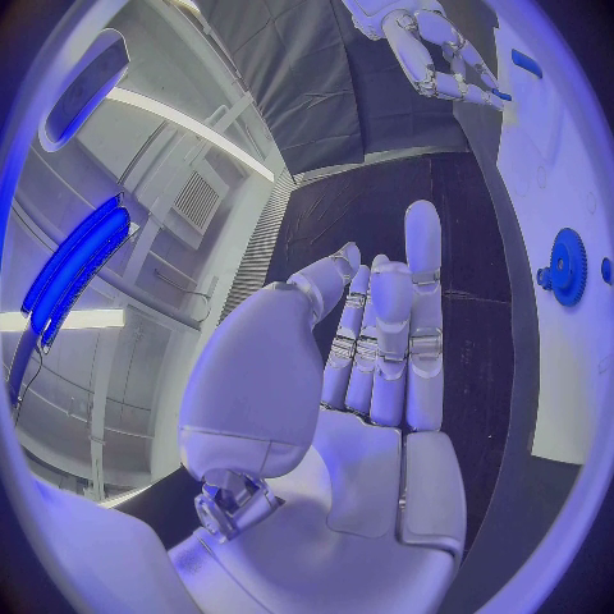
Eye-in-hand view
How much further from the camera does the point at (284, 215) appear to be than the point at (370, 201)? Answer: Depth difference is 12.1 inches.
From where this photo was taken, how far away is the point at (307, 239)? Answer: Approximately 38.7 inches.
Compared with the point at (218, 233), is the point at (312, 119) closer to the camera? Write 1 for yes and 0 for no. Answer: 1
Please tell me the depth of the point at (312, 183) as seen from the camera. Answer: Its depth is about 45.7 inches.
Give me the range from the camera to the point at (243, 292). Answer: Around 43.4 inches.
